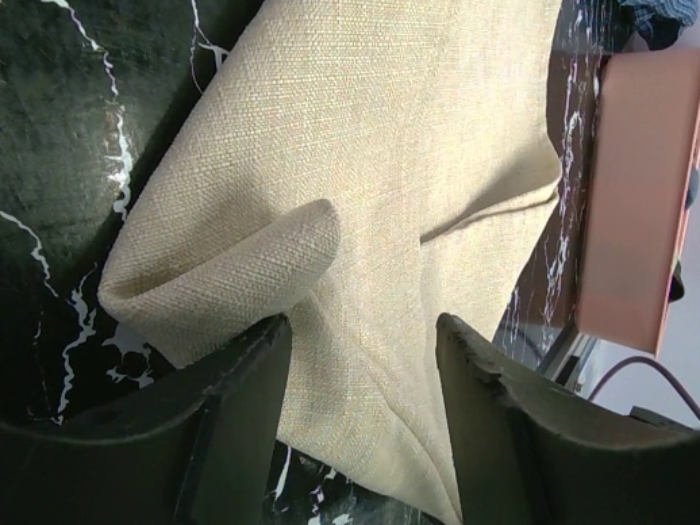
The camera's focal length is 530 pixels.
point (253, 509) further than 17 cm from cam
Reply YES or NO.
NO
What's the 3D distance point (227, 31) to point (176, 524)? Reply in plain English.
Approximately 10.8 cm.
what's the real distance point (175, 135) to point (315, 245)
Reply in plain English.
Straight line: 4.1 cm.
